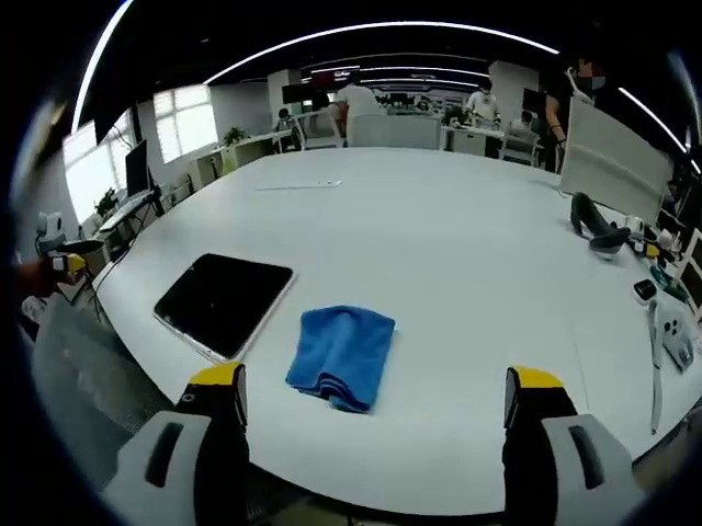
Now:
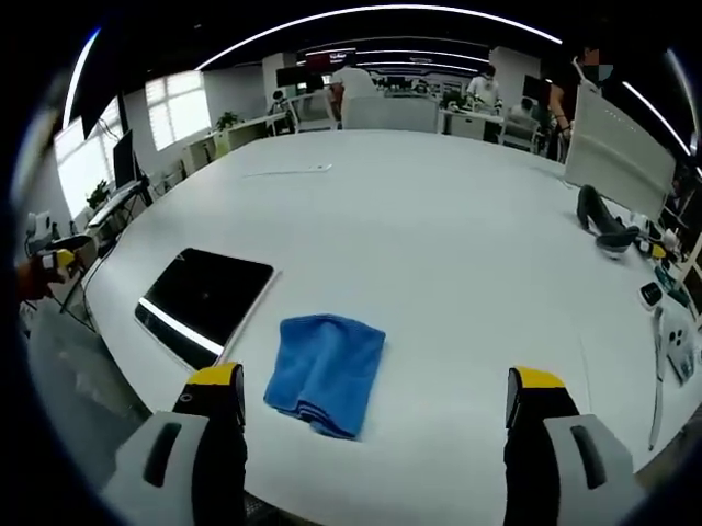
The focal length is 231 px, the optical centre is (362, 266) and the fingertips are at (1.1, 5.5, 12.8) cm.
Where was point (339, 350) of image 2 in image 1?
[354, 335]
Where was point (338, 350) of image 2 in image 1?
[353, 335]
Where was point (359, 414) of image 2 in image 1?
[372, 390]
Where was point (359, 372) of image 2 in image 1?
[371, 353]
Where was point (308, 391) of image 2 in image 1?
[329, 366]
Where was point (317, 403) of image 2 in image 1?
[338, 375]
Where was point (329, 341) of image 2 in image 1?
[345, 328]
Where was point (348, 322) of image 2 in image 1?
[361, 312]
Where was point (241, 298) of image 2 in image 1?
[263, 296]
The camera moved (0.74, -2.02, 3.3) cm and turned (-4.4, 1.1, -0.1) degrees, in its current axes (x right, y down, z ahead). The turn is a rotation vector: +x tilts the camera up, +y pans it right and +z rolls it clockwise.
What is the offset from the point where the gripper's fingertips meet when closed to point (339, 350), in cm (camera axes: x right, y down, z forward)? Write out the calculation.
Match in image 1: (354, 335)
Lens distortion: too large to triangulate
Estimated depth ≈ 17.7 cm
Right of the camera ≈ -1.9 cm
Down from the camera ≈ 6.8 cm
Offset = (right, down, depth) - fingertips = (-1.9, 6.8, 17.7) - (1.1, 5.5, 12.8) = (-3.0, 1.3, 4.9) cm
Would closing now pinch that exact spot? no
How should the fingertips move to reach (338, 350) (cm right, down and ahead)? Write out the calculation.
Match in image 1: (353, 335)
Lens distortion: small
Corrected for the turn = (353, 335) rotated by (4.4, -1.1, 0.1) degrees = (349, 316)
Disparity in y = 316 - 350 = -34 px
Pixels from centre = 316 - 266 = 50 px
Depth = (focal length · move down - pixels from centre · move ahead) / disparity = (231 · (-2.02) - 50 · 3.3) / (-34) = (-466.62 - 165) / (-34) = -631.62 / (-34) = 18.6 cm
Right of the camera ≈ -2.1 cm
Down from the camera ≈ 7.1 cm
Offset = (right, down, depth) - fingertips = (-2.1, 7.1, 18.6) - (1.1, 5.5, 12.8) = (-3.2, 1.6, 5.8) cm
Would closing now pinch that exact spot? no
